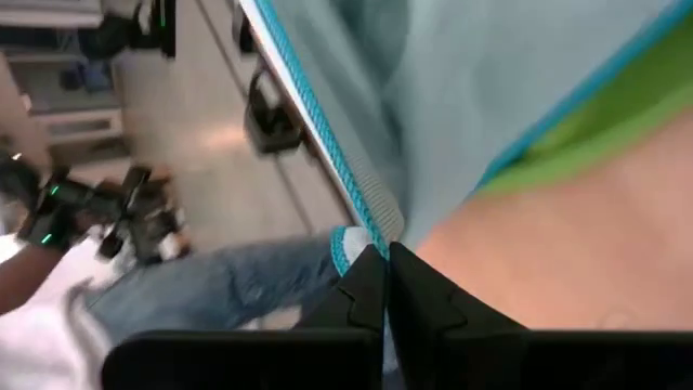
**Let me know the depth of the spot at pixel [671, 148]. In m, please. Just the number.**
0.137

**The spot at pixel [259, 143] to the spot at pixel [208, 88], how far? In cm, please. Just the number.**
312.3

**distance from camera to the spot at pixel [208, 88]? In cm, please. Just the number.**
309.8

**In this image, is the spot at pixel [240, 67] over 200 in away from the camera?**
No.

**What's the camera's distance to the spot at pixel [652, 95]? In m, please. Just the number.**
0.134

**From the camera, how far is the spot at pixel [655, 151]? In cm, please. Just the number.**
14.1

